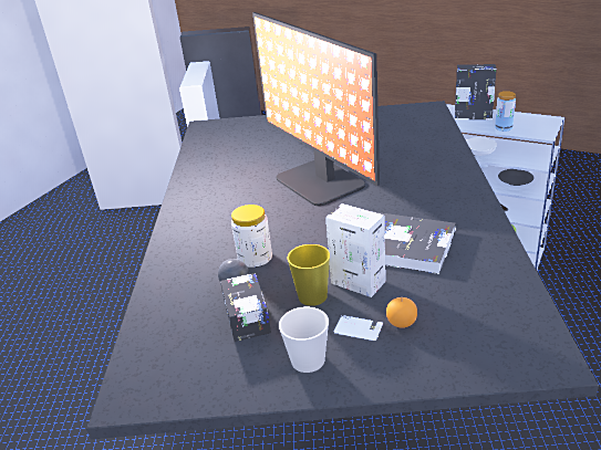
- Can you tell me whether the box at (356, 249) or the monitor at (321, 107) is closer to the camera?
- The box.
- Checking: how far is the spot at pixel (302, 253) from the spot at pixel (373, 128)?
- 1.1 ft.
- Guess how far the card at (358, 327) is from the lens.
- 4.0 ft.
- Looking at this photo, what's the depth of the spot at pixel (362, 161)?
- 5.0 ft.
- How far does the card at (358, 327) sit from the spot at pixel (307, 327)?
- 0.4 ft.
